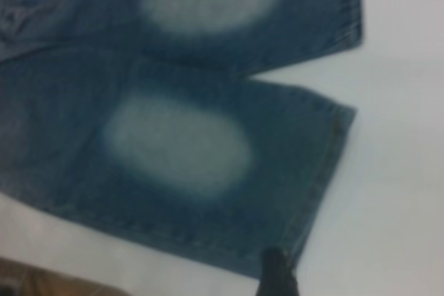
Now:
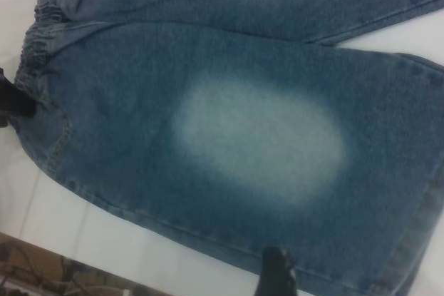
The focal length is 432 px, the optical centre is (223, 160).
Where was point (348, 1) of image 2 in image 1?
[256, 46]
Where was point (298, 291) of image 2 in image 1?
[210, 269]
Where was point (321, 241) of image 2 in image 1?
[230, 226]
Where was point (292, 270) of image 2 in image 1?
[205, 250]
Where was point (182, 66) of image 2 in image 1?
[115, 85]
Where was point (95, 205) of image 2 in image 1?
[19, 204]
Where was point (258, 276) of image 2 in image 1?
[175, 258]
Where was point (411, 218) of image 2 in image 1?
[299, 205]
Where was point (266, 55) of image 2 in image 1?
[191, 81]
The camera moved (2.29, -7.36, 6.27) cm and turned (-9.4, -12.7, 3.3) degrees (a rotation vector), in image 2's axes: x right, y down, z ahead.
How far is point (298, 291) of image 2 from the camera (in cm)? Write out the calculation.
Match in image 1: (210, 269)
Lens distortion: small
With the camera's turn undone = (210, 269) rotated by (9.4, 12.7, -3.3) degrees = (310, 195)
Disparity in y = 195 - 291 = -96 px
Pixels from centre = 195 - 160 = 35 px
Depth = (focal length · move down - pixels from centre · move ahead) / disparity = (432 · (-7.36) - 35 · 6.27) / (-96) = (-3179.52 - 219.45) / (-96) = -3398.97 / (-96) = 35.4 cm
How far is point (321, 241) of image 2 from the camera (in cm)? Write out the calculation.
Match in image 1: (230, 226)
Lens distortion: small
With the camera's turn undone = (230, 226) rotated by (9.4, 12.7, -3.3) degrees = (329, 152)
Disparity in y = 152 - 241 = -89 px
Pixels from centre = 152 - 160 = -8 px
Depth = (focal length · move down - pixels from centre · move ahead) / disparity = (432 · (-7.36) - (-8) · 6.27) / (-89) = (-3179.52 - (-50.16)) / (-89) = -3129.36 / (-89) = 35.2 cm
